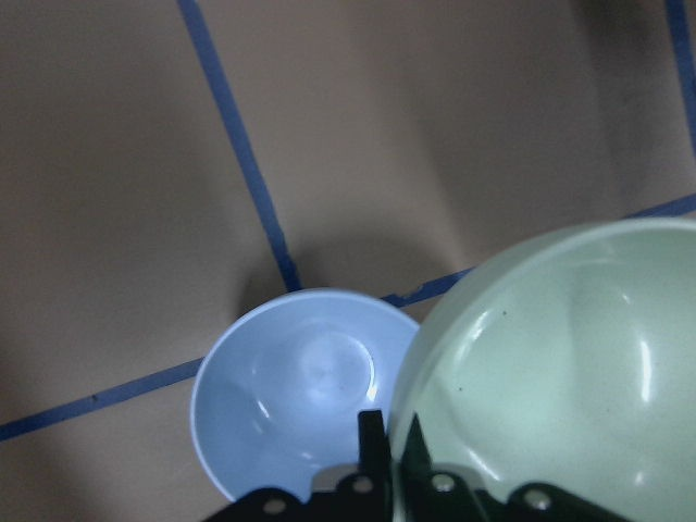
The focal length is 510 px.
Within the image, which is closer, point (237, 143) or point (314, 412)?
point (237, 143)

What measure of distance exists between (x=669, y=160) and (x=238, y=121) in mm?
238

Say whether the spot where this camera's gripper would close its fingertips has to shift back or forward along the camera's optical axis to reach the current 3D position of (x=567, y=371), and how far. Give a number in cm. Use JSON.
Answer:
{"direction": "forward", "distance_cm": 3.0}

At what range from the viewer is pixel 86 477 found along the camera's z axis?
1.019 ft

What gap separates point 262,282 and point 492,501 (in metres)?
0.198

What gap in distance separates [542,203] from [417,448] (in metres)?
0.194

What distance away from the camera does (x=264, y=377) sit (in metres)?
0.275

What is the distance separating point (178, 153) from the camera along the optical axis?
0.884 feet

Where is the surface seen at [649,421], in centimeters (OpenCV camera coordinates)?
(11.1, 5.9, 18.7)

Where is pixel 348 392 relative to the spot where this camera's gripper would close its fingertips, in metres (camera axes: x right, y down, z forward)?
(-0.013, 0.019, 0.134)

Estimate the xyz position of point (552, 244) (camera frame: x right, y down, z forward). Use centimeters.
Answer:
(5.6, -0.5, 14.1)

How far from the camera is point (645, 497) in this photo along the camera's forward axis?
184 mm

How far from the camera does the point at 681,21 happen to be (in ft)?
0.872

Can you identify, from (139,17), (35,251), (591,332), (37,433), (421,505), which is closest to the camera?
(421,505)

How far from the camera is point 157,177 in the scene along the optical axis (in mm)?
272

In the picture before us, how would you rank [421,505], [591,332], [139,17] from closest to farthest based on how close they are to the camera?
[421,505] → [591,332] → [139,17]

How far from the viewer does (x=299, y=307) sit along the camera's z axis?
0.829 ft

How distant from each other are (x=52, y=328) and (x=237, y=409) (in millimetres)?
120

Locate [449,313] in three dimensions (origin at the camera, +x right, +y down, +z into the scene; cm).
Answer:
(3.0, 1.6, 15.1)

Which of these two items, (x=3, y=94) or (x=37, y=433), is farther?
(x=37, y=433)

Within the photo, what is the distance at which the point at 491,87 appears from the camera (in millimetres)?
269

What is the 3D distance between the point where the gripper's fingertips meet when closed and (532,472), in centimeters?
7.5

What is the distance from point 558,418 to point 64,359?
0.265 m

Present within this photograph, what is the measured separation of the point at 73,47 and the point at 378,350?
224 millimetres

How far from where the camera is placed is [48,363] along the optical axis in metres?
0.293

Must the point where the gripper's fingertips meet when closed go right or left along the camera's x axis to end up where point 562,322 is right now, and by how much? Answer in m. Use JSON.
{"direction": "right", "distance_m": 0.065}

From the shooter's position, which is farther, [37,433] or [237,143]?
[37,433]
